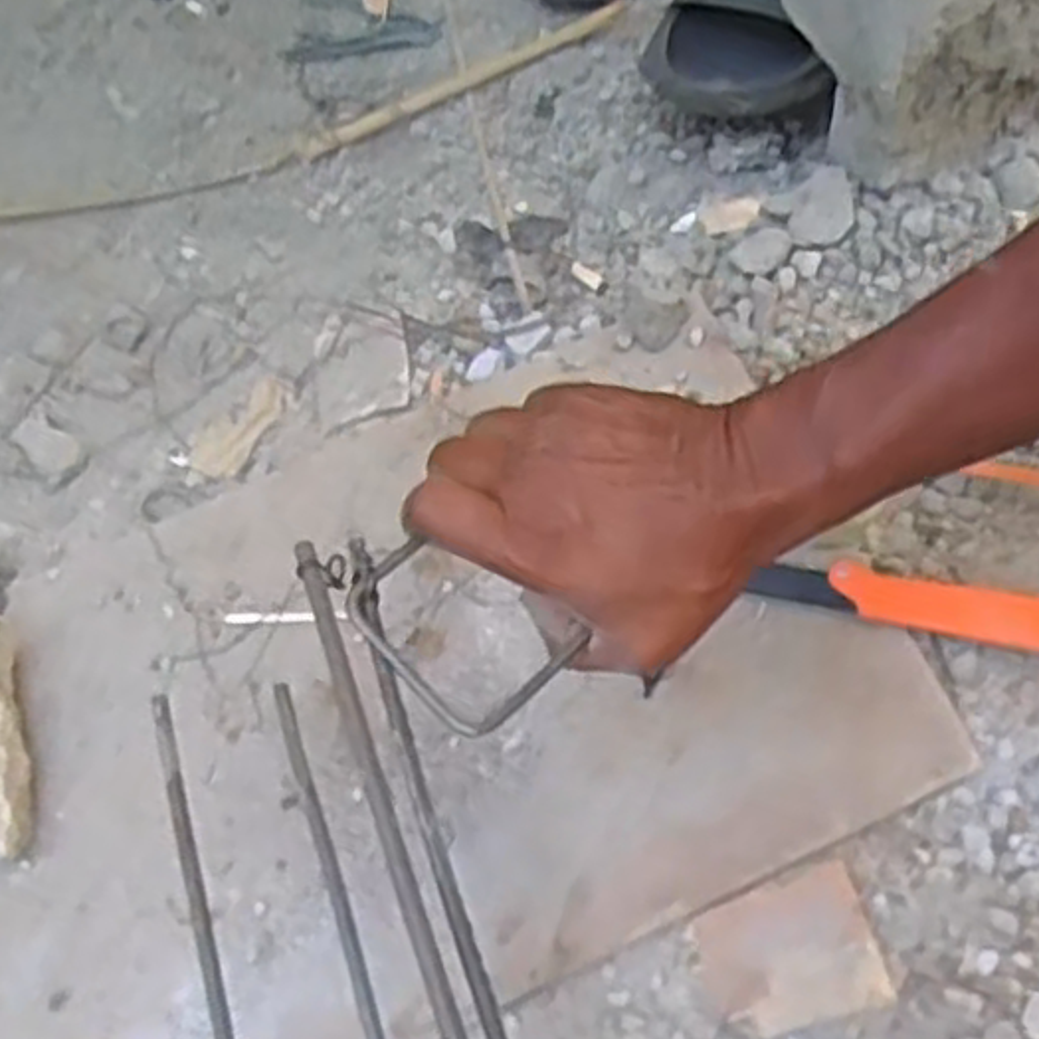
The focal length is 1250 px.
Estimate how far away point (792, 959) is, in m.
0.552
